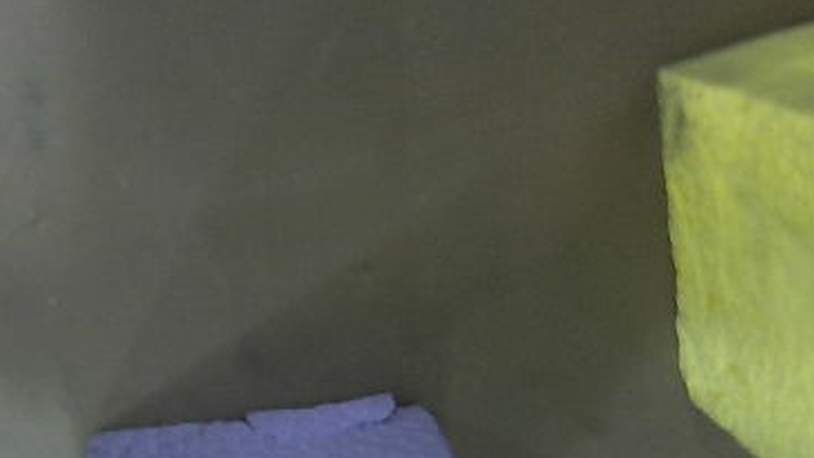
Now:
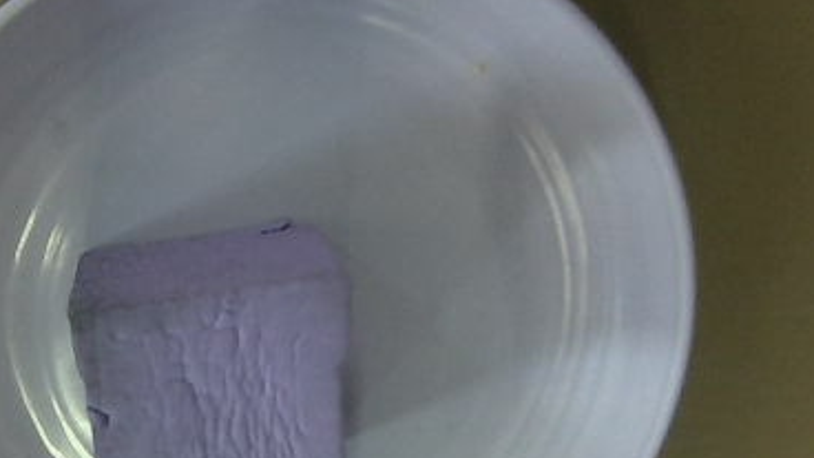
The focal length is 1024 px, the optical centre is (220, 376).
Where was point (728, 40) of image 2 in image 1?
out of view
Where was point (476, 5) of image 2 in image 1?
out of view
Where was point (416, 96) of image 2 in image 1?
out of view
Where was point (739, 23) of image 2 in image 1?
out of view
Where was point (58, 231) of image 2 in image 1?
out of view
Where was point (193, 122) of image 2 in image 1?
out of view
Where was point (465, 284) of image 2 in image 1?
out of view
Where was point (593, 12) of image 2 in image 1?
out of view
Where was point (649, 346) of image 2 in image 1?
out of view
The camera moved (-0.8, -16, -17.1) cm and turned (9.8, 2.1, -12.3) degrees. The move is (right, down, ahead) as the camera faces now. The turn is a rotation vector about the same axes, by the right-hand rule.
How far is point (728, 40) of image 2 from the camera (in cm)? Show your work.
In image 1: out of view, so can't triangulate
Depth: about 25.2 cm
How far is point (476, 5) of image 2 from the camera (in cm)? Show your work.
In image 1: out of view, so can't triangulate
Depth: about 23.1 cm
